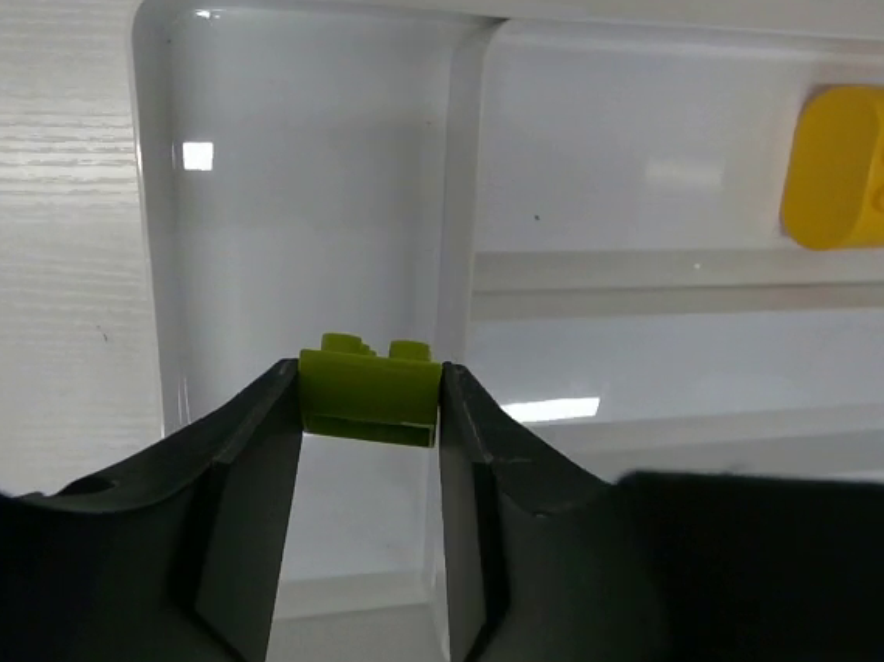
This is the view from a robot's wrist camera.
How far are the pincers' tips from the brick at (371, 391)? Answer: Looks like 0.011 metres.
